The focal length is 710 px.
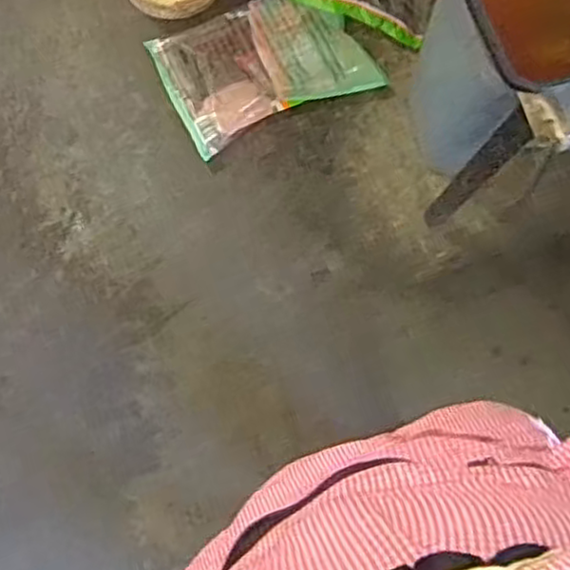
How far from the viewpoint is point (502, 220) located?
1.370 meters

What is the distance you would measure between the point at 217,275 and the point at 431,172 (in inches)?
18.51

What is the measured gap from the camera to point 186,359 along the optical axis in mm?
1335

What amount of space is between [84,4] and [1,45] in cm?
20.0

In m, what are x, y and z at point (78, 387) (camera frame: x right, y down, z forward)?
(-0.378, 0.180, 1.304)

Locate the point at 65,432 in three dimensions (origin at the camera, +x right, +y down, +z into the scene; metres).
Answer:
(-0.395, 0.257, 1.291)

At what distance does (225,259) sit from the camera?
4.482ft

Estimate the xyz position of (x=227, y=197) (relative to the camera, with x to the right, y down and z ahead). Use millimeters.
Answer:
(-114, -176, 1376)

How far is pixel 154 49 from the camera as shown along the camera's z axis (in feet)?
4.658

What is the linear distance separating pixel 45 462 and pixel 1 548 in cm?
14.7

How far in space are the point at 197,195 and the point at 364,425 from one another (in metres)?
0.521

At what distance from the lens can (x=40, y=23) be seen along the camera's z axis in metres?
1.437

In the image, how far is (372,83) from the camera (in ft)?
4.517

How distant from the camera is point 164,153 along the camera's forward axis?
1384 mm

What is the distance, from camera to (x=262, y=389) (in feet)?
4.381

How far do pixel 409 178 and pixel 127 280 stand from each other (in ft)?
1.914

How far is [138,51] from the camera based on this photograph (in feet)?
4.667

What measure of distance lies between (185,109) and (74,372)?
1.791 feet
